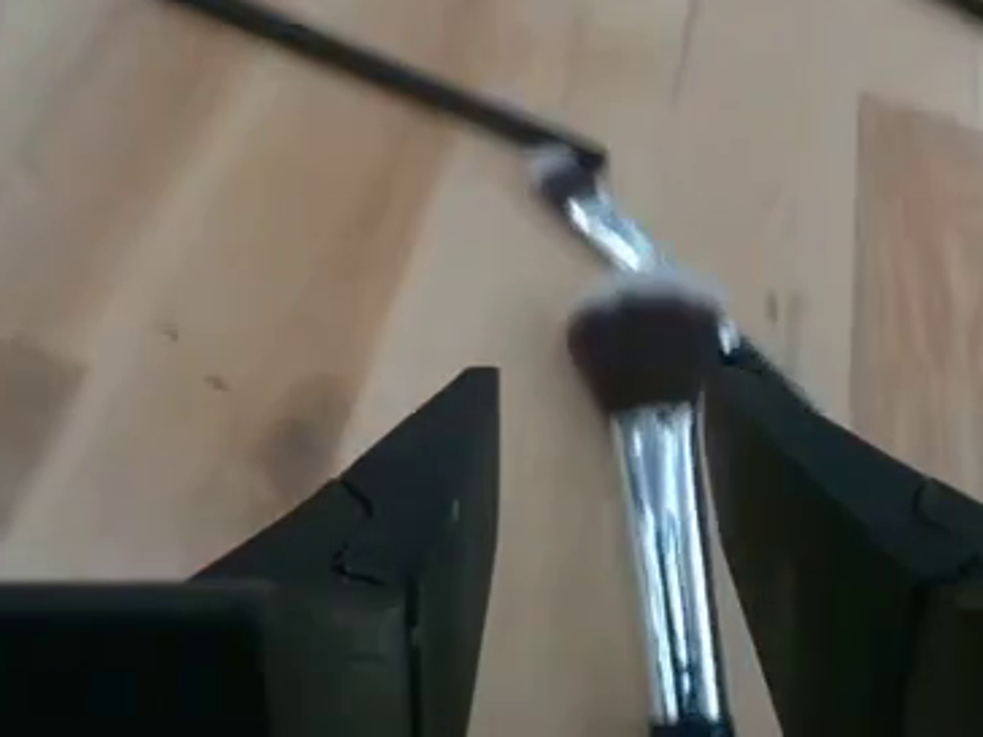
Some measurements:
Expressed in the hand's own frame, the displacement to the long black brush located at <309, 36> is 5.9 cm to the left, 3.6 cm up and 10.0 cm forward.
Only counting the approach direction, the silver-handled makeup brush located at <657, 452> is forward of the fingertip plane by 3.8 cm.
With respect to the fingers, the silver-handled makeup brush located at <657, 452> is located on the right.
